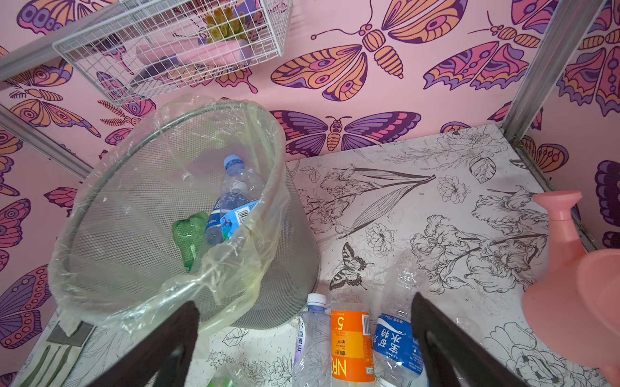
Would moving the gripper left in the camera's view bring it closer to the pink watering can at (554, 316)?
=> no
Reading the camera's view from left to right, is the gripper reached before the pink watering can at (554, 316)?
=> yes
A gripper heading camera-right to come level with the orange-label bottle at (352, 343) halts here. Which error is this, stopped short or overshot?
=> stopped short
